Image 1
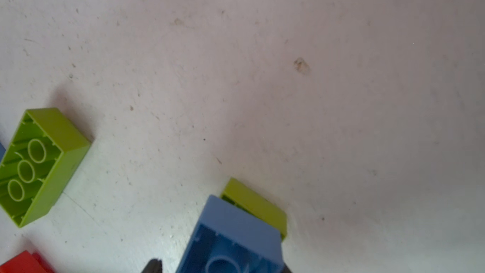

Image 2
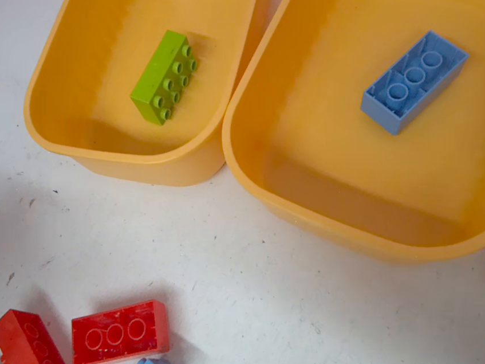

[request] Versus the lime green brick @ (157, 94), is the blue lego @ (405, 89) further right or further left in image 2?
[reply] Right.
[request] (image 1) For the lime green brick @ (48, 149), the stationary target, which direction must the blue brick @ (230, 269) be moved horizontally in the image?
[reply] Left.
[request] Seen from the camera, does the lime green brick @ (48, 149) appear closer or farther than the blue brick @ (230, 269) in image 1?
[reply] Farther.
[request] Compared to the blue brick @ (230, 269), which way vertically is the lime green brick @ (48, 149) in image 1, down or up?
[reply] Up.
